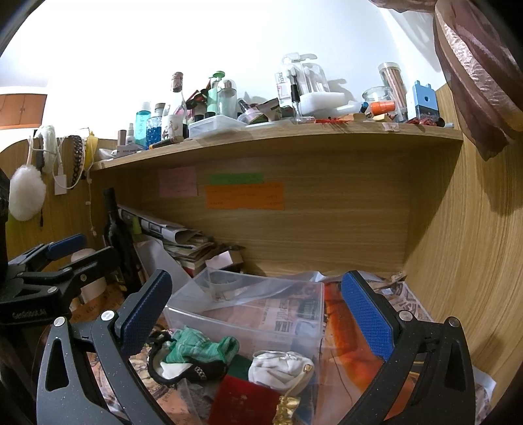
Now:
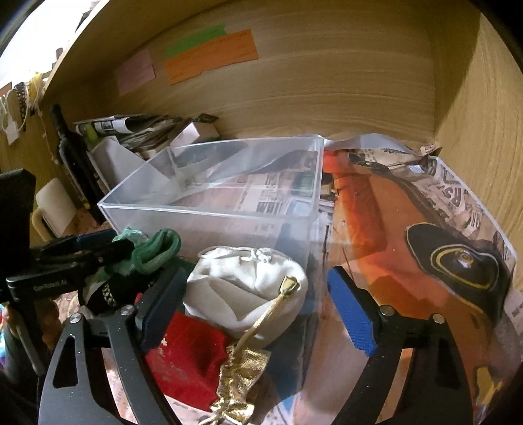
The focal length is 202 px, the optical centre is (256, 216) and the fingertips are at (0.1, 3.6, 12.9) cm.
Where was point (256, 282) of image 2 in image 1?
[288, 368]
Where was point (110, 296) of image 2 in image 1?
[203, 374]
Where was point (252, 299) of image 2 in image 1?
[287, 376]
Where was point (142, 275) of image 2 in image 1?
[223, 363]
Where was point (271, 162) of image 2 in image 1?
[282, 290]
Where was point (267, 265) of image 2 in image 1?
[294, 360]
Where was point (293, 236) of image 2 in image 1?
[300, 344]
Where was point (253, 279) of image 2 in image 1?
[287, 367]
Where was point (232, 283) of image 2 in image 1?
[276, 369]
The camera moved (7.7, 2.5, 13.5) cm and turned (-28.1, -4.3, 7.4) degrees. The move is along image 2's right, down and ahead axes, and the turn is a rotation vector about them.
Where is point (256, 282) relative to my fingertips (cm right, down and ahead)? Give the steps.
Same point in image 1: (288, 368)
Lens distortion: too large to triangulate
Depth ~ 11.7 cm
Right of the camera ~ 0.0 cm
Down from the camera ~ 4.0 cm
Offset = (right, down, depth) - fingertips = (0.0, 4.0, 11.7) - (0.1, 3.6, 12.9) = (-0.1, 0.4, -1.2) cm
Between the fingers? yes
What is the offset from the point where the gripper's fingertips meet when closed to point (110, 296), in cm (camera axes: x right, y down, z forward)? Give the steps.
Same point in image 1: (203, 374)
Lens distortion: too large to triangulate
Depth ~ 11.1 cm
Right of the camera ~ -10.8 cm
Down from the camera ~ 5.9 cm
Offset = (right, down, depth) - fingertips = (-10.8, 5.9, 11.1) - (0.1, 3.6, 12.9) = (-10.9, 2.3, -1.8) cm
Between the fingers? no
